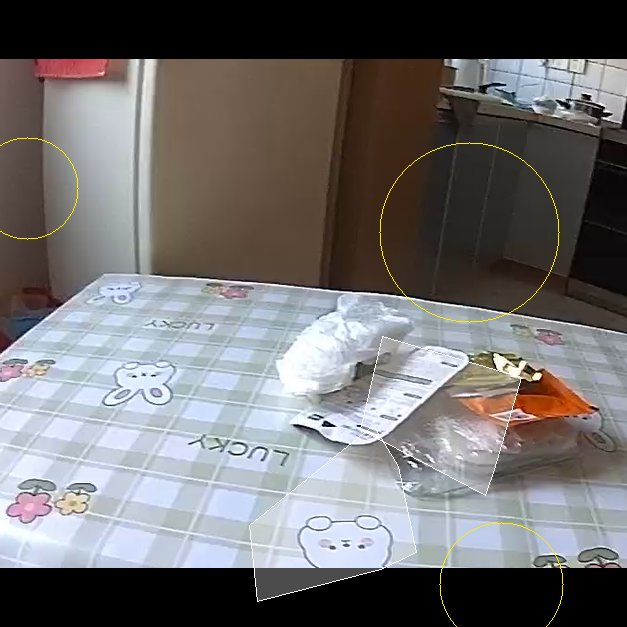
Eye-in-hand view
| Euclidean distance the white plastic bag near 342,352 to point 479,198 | 171.1 cm |
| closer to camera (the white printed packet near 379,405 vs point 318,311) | the white printed packet near 379,405 |
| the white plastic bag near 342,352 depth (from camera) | 54.7 cm |
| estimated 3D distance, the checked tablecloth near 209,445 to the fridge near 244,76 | 70.2 cm |
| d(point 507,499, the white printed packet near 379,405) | 14.8 cm |
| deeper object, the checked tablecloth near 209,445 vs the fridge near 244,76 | the fridge |
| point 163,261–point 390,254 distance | 67.6 cm |
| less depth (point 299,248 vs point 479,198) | point 299,248 |
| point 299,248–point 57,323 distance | 60.8 cm |
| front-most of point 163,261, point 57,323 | point 57,323 |
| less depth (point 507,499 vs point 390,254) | point 507,499 |
